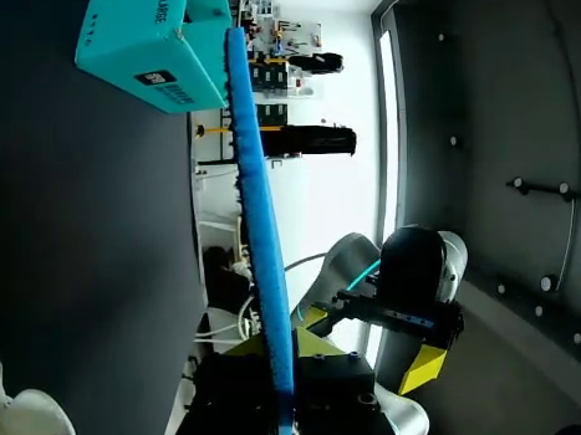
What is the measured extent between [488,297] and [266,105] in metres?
2.922

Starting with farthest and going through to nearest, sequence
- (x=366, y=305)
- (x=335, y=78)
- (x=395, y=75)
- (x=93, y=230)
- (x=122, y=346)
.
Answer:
(x=335, y=78)
(x=395, y=75)
(x=122, y=346)
(x=93, y=230)
(x=366, y=305)

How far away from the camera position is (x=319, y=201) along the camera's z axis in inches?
125.46

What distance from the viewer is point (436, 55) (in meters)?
2.631

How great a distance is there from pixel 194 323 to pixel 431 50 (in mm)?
3894

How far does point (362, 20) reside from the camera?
2865 millimetres

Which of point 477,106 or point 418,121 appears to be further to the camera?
point 418,121

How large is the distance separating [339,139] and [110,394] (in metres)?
2.289

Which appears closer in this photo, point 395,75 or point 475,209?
point 475,209

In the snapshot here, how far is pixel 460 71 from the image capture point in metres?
2.336

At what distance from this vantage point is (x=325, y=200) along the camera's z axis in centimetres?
319.5

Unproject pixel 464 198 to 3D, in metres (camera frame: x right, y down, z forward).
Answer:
(2.065, -0.249, 2.625)

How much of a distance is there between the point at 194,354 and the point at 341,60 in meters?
3.830

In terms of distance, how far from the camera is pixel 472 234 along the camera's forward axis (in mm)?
2502

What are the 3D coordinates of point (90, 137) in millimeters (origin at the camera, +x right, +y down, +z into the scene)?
(-281, -117, 279)

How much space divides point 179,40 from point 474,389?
11.949 ft

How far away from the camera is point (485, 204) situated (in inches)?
89.12

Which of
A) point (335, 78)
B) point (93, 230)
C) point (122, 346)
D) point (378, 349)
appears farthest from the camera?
point (378, 349)

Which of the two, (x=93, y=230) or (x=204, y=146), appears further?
(x=204, y=146)

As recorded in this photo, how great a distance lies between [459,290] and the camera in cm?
228.5

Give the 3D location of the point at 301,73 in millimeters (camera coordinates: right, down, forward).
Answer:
(140, -1783, 2914)

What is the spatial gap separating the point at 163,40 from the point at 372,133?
329.3 cm

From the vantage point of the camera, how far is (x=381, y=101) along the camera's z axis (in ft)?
10.107
